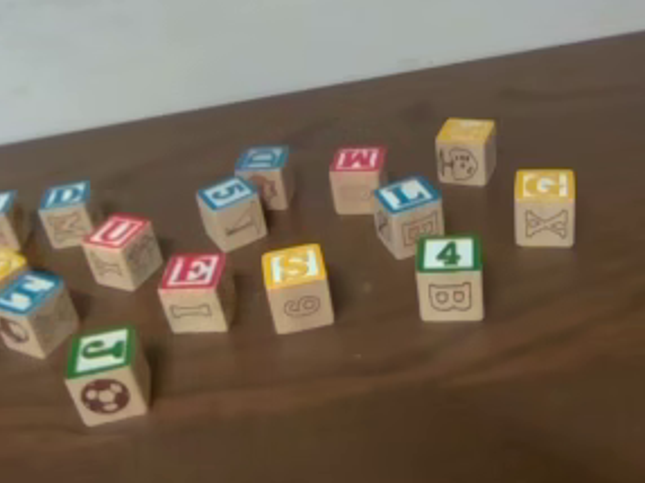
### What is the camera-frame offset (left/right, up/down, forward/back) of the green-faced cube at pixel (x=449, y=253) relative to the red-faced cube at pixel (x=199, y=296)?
Right by 12.1 cm; up by 2.2 cm; back by 1.5 cm

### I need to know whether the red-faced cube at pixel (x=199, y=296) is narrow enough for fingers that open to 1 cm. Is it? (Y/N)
N

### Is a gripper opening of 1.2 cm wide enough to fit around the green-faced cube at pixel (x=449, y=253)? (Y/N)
N

